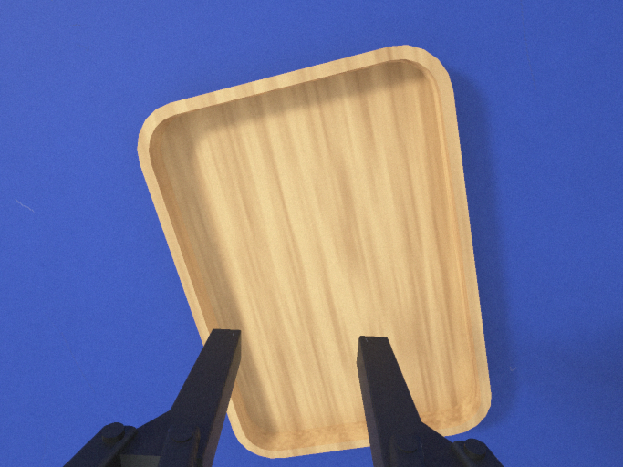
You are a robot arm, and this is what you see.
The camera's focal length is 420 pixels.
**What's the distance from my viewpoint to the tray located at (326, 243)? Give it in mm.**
237 millimeters

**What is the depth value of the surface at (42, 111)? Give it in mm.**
227 millimeters

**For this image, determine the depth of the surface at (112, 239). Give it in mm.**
247 millimeters

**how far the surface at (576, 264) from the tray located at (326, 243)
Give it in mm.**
139 millimeters

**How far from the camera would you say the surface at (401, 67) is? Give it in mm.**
207 millimeters

